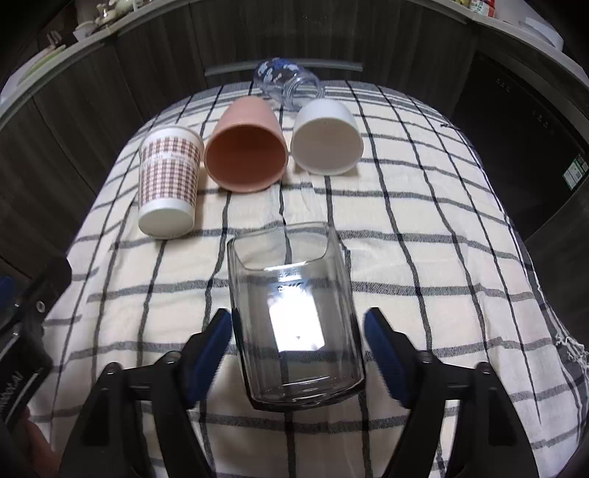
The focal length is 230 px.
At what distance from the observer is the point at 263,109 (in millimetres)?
185

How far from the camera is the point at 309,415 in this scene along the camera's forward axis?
12.1 centimetres

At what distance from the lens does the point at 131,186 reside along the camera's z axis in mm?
223

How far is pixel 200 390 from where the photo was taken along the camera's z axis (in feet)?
0.215

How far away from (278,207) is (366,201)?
82 mm

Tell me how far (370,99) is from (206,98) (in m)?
0.298

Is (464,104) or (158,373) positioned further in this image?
(464,104)

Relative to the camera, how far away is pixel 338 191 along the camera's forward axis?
0.687 ft

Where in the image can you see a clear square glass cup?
(294, 313)

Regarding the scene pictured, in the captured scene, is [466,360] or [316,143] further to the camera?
[316,143]

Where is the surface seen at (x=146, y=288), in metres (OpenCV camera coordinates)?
(-0.130, 0.031, 0.163)

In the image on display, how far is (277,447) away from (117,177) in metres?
0.362

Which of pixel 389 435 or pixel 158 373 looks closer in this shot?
pixel 158 373

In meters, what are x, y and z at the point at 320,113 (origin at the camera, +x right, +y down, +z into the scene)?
(0.019, -0.120, 0.169)

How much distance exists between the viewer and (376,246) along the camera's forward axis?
7.10 inches

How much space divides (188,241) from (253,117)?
120 millimetres

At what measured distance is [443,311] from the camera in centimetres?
15.0

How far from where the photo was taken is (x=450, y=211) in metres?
0.197
